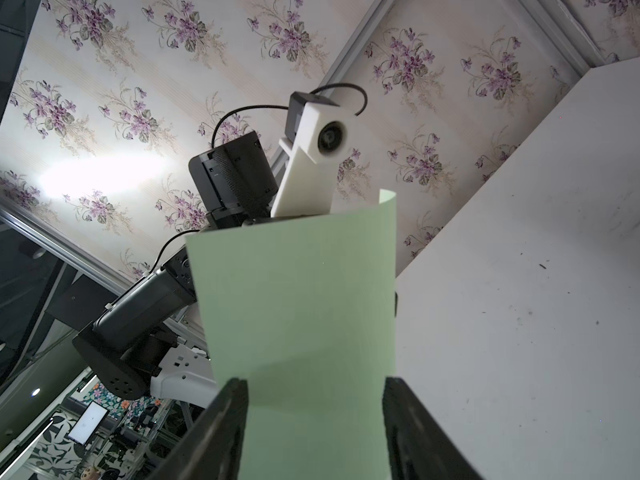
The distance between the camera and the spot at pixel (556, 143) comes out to 49 centimetres.
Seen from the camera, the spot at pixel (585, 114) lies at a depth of 47 centimetres.
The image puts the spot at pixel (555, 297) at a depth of 34 centimetres.
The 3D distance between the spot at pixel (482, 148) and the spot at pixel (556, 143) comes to 14 centimetres.
